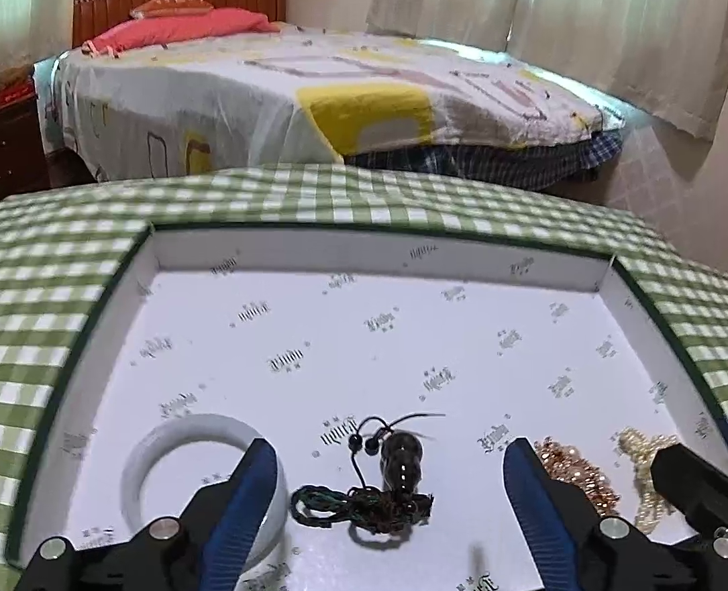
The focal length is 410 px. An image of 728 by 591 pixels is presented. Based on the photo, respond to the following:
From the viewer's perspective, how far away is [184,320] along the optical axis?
8.59 inches

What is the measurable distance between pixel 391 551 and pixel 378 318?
132 mm

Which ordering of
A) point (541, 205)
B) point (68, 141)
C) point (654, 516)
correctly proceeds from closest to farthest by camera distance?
point (654, 516), point (541, 205), point (68, 141)

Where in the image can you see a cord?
[378,511]

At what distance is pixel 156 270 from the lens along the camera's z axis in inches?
9.78

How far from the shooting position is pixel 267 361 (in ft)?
0.67

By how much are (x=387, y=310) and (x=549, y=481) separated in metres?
0.17

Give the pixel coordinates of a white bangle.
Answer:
(144,473)

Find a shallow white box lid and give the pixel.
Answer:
[366,339]

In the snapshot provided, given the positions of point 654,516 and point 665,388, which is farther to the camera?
point 665,388

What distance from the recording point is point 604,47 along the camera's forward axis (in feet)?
3.73

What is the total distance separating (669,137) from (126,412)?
1754mm

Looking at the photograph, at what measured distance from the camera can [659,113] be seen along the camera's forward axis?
1.14 meters

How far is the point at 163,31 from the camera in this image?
143.6 cm

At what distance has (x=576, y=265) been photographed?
0.28 m

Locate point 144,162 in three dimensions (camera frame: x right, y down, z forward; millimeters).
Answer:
(-453, -284, 740)

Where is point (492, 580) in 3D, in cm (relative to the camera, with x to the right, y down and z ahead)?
(4.8, 10.8, 12.5)

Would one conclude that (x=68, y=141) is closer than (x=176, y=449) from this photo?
No

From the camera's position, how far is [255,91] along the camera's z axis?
0.45m

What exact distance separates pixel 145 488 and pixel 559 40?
5.820 feet
